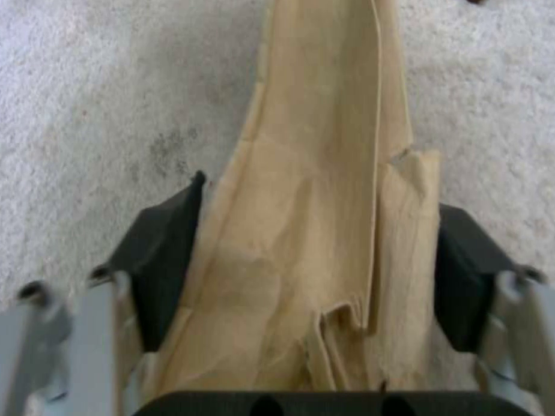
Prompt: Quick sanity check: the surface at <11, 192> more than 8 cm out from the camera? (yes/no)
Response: Yes.

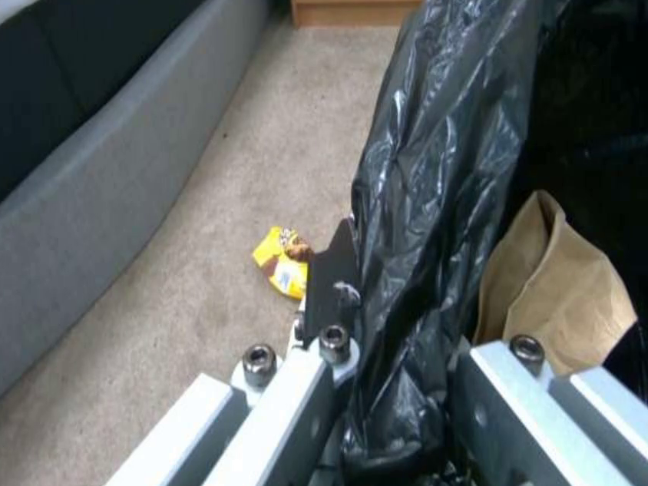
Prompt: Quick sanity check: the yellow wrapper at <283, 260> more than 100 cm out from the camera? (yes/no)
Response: No.

